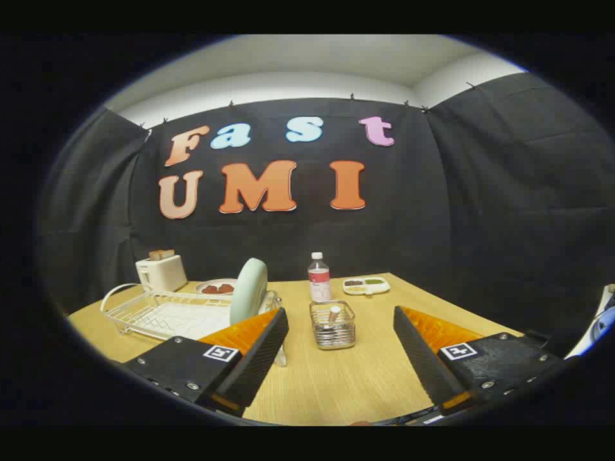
Please identify which of the divided snack tray and point (360, 265) is nearest the camera.
=> The divided snack tray
If I drew a straight line from point (327, 205) to point (469, 129), how long would it be?
=> 31.8 in
Point (207, 187) is how far from point (432, 134)?
=> 46.1 in
